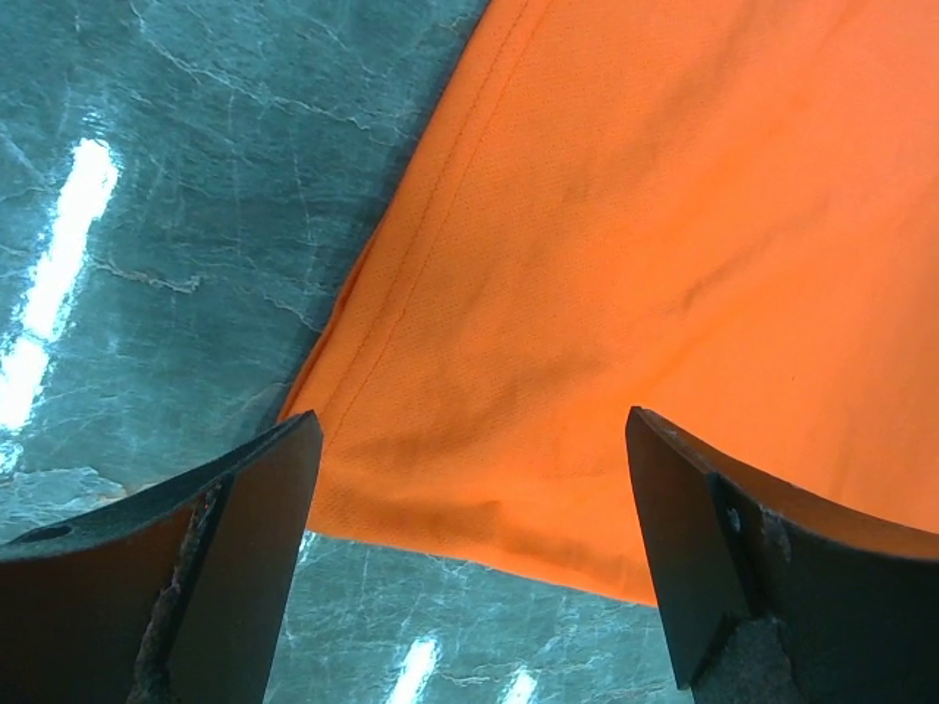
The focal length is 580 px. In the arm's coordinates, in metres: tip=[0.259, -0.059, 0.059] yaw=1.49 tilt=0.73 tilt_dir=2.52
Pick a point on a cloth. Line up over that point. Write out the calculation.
Cloth: pixel (663, 206)
Spot straight below the gripper: (411, 375)
Offset right in the picture ≈ 0.101 m
Offset up in the picture ≈ 0.054 m
Picture right, in the arm's axes = (cos(yaw), sin(yaw)) = (cos(1.49), sin(1.49)) = (0.081, 0.997)
Picture up, in the arm's axes = (-sin(yaw), cos(yaw)) = (-0.997, 0.081)
Move = offset right * picture right + offset up * picture up = 0.101 * (0.081, 0.997) + 0.054 * (-0.997, 0.081) = (-0.046, 0.105) m
Goal = tip + move = (0.259, -0.059) + (-0.046, 0.105) = (0.213, 0.046) m
Distance to move = sqrt((-0.046)^2 + 0.105^2) = 0.115 m
Lined up already (within 0.02 m)? 0.115 >= 0.02, so no
